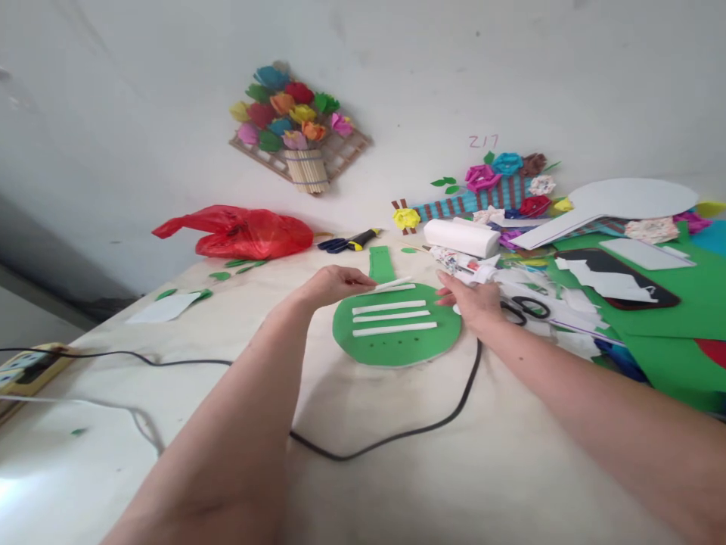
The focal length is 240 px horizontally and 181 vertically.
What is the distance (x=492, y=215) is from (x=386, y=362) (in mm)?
512

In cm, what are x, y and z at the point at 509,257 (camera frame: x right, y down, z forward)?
(29.7, -4.1, 44.5)

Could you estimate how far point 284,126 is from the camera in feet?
1.600

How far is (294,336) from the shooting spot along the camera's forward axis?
0.263m

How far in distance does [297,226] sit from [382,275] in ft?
1.015

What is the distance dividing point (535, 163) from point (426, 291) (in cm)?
46.2

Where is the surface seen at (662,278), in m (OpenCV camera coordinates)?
(0.418, 0.012, 0.276)

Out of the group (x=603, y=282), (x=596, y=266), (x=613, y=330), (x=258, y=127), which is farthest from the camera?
(x=258, y=127)

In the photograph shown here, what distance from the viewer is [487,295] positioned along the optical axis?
27.4 cm

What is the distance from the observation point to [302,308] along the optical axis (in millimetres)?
280

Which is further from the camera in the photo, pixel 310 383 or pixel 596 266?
pixel 596 266

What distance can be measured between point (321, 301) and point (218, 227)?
1.624ft

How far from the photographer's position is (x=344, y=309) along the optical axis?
0.384 metres

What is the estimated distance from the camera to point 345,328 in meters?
0.345

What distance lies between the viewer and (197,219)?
0.640m

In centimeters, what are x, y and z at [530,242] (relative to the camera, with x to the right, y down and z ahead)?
(30.4, -7.3, 39.2)

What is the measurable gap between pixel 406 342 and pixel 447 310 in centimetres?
8.6

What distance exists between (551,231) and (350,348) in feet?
1.447

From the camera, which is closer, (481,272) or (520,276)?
(481,272)

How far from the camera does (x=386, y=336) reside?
0.321 metres

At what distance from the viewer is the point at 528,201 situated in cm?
52.1

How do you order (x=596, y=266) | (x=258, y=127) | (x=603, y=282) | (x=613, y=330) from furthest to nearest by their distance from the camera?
1. (x=258, y=127)
2. (x=596, y=266)
3. (x=603, y=282)
4. (x=613, y=330)
